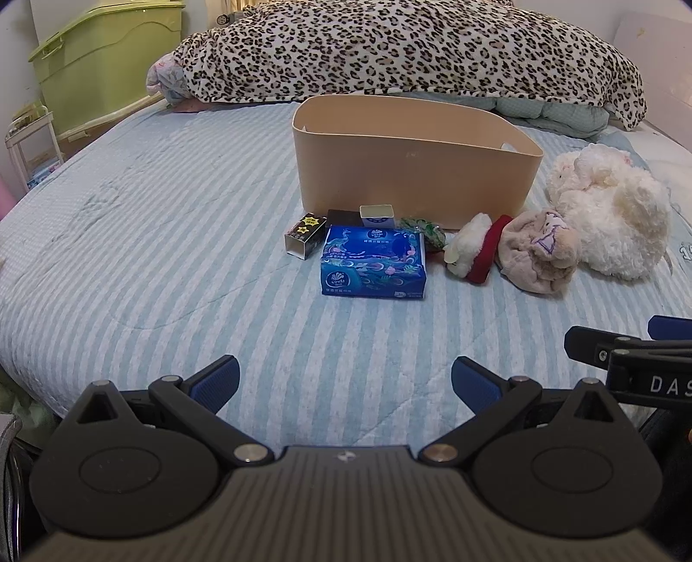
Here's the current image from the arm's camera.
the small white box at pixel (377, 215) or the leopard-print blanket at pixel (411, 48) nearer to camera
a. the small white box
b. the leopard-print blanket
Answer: a
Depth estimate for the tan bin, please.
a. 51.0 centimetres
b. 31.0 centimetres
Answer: b
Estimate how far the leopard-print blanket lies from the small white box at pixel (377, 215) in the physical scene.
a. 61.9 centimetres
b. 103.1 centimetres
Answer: a
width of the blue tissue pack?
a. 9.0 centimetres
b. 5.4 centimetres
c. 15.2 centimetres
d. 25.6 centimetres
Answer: a
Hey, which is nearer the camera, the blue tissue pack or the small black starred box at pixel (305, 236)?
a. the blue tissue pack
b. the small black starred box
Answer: a
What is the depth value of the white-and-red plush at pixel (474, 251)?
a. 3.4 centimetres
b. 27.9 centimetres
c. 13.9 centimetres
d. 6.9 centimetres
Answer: b
